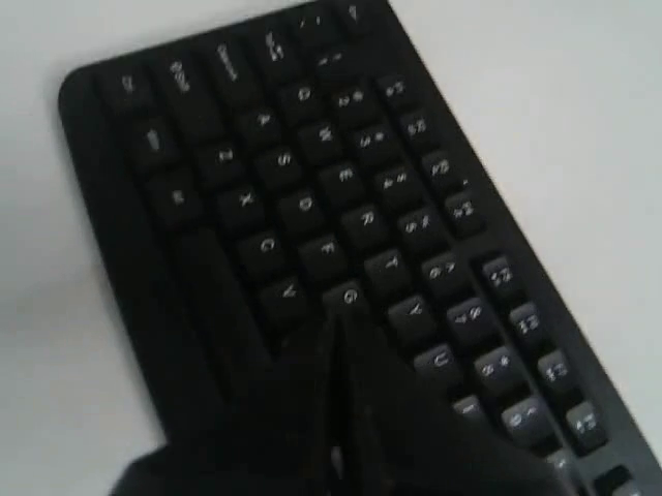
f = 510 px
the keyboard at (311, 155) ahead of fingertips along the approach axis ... 8.6 centimeters
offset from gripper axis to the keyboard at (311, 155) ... left: 0.7 centimeters / up: 3.2 centimeters
